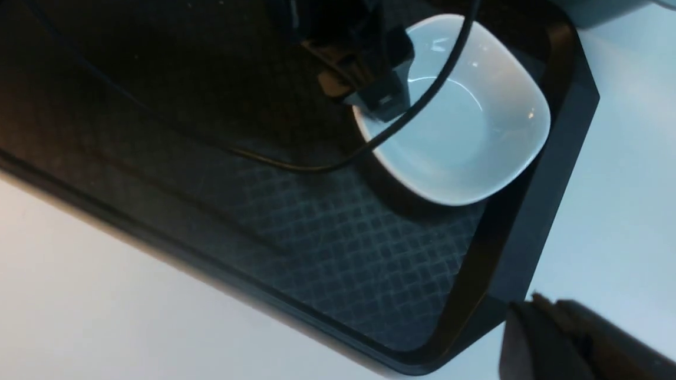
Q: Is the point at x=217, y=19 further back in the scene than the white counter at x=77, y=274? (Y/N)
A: Y
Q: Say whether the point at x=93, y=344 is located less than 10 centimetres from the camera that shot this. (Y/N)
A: N
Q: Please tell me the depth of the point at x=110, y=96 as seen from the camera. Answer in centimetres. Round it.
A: Looks like 37 centimetres.
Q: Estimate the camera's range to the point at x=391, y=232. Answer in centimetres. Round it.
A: I'd say 37 centimetres.
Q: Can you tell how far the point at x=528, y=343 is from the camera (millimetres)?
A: It's roughly 93 millimetres from the lens.
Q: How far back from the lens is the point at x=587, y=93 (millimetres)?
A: 387 millimetres or so.
